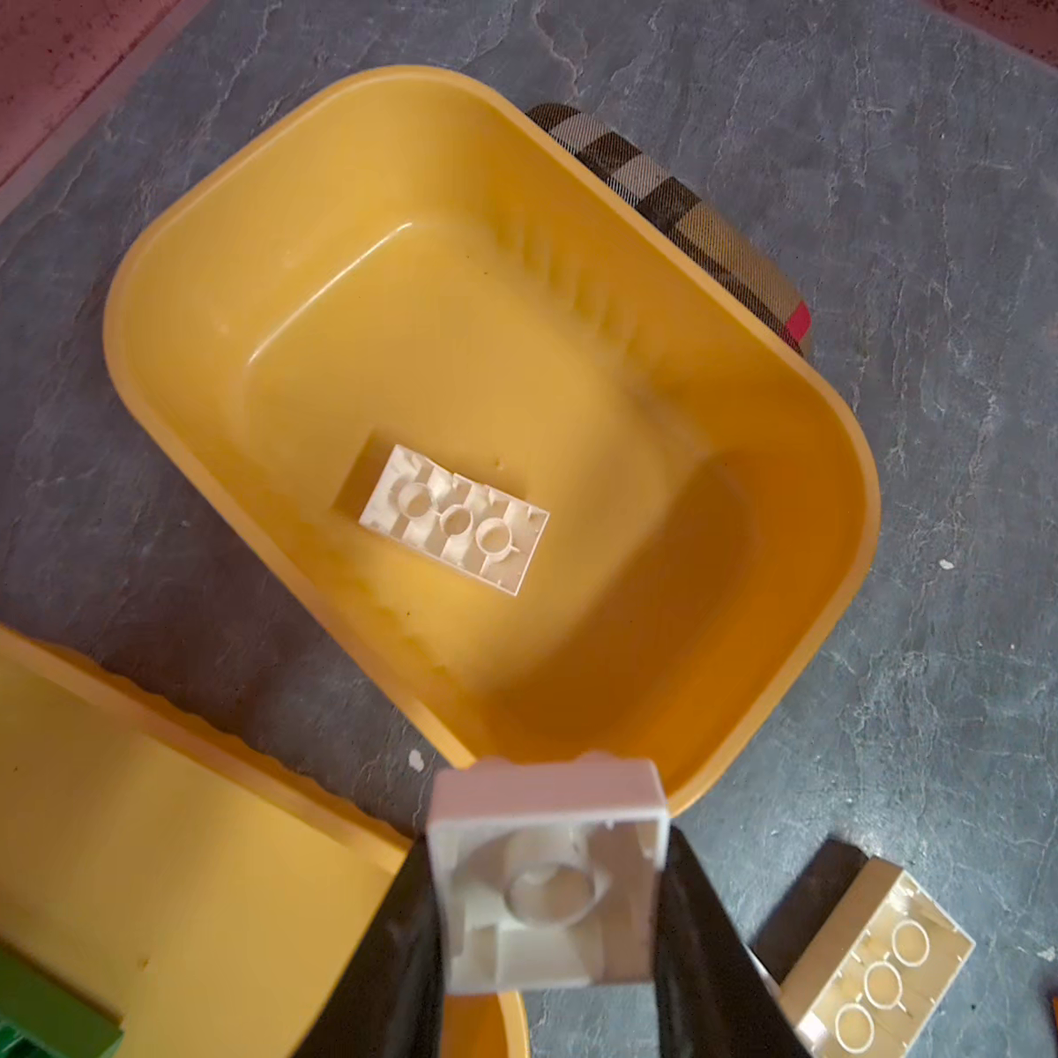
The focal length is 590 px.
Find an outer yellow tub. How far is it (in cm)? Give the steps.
Pixel: (836, 441)
Edges: (227, 161), (774, 708)
Span in pixels = sqrt((774 - 227)^2 + (708 - 161)^2) = 774 px
Physical span ≈ 24.5 cm
Depth = focal length * physical span / span in pixels = 590 * 24.5 / 774 = 18.7 cm
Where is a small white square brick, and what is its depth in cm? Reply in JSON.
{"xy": [546, 870], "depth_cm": 8.2}
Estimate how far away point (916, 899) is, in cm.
20.4
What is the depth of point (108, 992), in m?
0.20
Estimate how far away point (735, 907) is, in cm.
22.1
